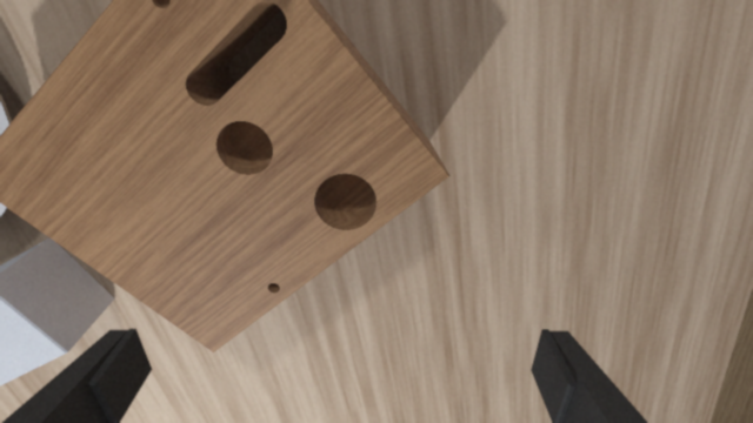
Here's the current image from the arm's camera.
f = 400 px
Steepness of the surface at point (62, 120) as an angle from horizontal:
0 degrees
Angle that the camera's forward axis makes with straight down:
26 degrees
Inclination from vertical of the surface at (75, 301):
0 degrees
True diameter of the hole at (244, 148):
2 centimetres
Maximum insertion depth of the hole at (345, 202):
2 centimetres
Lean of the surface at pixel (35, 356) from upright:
90 degrees
